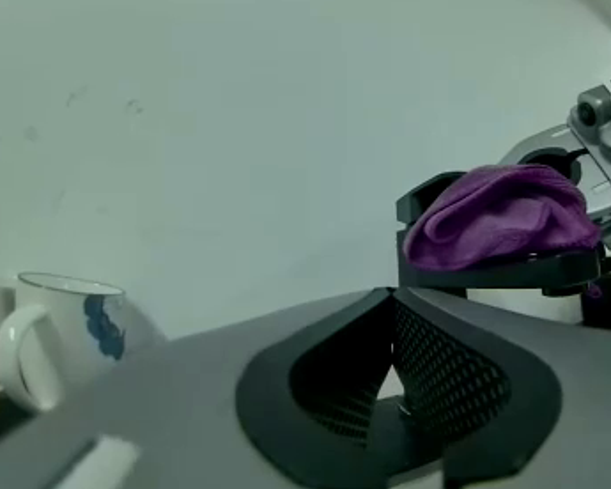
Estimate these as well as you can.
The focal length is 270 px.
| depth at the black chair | Not in frame |
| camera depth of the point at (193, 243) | 24 cm |
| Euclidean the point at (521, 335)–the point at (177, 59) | 34 cm |
